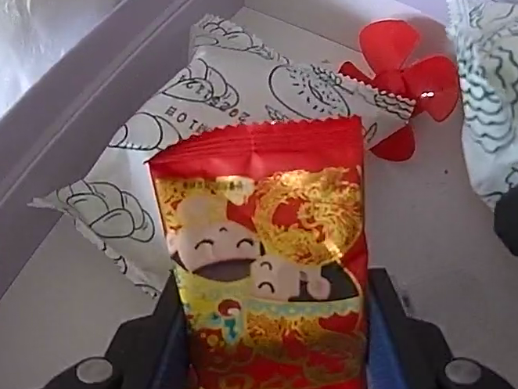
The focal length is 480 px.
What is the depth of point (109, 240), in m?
0.129
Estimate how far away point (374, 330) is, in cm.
9.9
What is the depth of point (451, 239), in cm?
17.2
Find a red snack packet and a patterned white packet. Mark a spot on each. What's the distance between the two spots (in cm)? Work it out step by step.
Red snack packet: at (263, 209), depth ≈ 11.2 cm
Patterned white packet: at (237, 78), depth ≈ 15.0 cm
Difference across the image ≈ 3.8 cm
Depth difference = 15.0 - 11.2 = 3.8 cm
Distance = √(difference across the image² + depth difference²) = √(3.8² + 3.8²) = 5.4 cm
